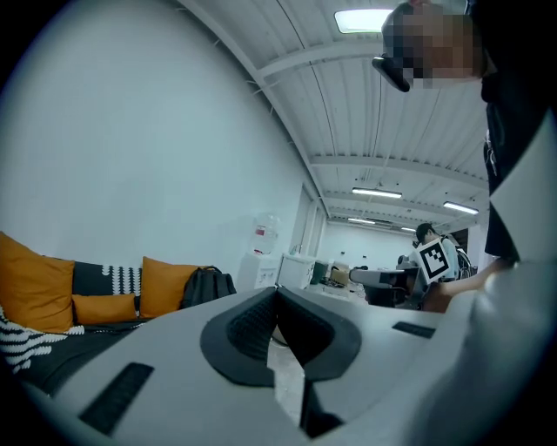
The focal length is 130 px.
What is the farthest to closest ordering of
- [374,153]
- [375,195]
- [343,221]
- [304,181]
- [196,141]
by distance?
[343,221], [375,195], [304,181], [374,153], [196,141]

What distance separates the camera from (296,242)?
3.38 m

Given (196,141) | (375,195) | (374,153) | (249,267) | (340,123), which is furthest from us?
(375,195)

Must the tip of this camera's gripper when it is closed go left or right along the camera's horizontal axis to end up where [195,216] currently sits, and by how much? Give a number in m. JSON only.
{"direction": "left", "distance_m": 0.661}

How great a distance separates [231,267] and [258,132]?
164.3 cm

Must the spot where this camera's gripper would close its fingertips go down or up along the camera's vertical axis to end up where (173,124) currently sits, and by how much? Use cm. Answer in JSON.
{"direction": "up", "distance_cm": 75.7}

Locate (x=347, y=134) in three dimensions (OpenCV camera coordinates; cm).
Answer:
(116.0, -144.3, 175.4)

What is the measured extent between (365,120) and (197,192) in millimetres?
2295

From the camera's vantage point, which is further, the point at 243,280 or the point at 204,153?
the point at 243,280

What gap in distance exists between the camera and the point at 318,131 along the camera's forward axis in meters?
1.89

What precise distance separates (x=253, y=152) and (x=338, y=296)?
352.8cm

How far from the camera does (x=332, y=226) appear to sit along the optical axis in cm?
535.1

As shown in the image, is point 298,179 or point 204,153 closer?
point 204,153

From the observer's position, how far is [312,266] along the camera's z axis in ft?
9.39

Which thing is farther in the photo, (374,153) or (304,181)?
(304,181)

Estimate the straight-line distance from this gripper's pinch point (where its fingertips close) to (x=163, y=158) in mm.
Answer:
1071

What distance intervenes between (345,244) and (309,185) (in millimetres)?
3261

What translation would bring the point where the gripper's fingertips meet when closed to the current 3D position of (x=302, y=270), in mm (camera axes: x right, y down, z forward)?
(482, 835, 2259)

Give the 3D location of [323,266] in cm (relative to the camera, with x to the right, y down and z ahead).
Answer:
(136.9, 125.3, 362.1)

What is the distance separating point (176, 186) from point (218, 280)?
0.73 meters

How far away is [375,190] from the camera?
263.3 centimetres

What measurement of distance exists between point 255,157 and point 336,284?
403.5 cm

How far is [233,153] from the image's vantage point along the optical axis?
1.19 metres

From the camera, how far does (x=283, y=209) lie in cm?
226.8

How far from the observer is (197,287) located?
0.69 metres

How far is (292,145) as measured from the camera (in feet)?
7.41

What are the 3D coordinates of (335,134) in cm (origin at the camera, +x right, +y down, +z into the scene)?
(98.2, -147.3, 184.0)
